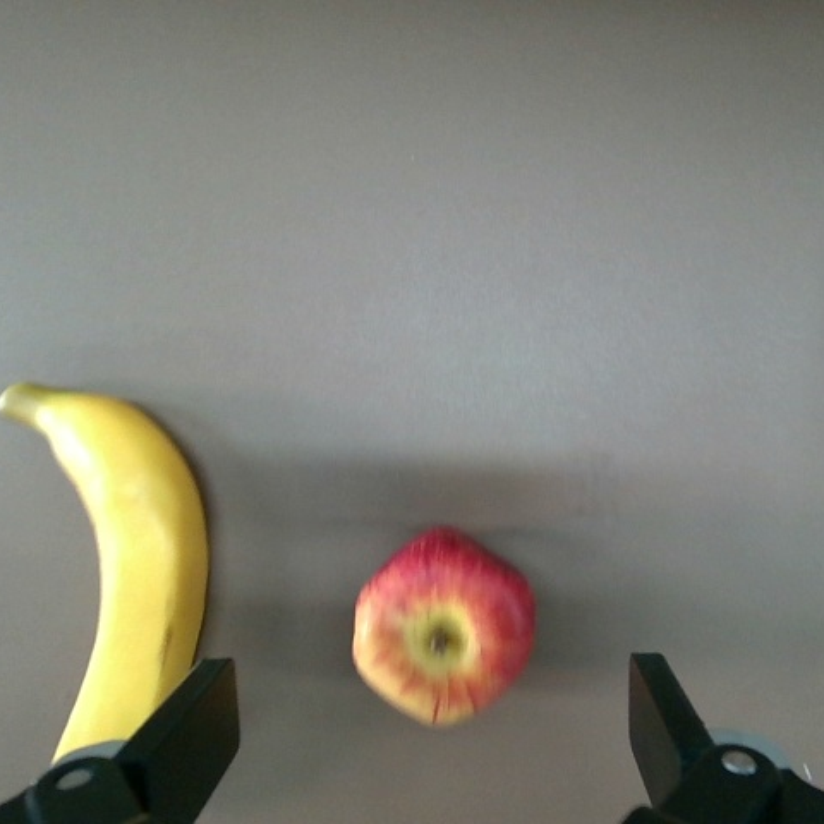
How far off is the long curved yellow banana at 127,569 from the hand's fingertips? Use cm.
It measures 16.6 centimetres.
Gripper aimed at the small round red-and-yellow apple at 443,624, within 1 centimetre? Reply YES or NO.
NO
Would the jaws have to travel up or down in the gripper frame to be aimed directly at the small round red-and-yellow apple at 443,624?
Move the gripper down.
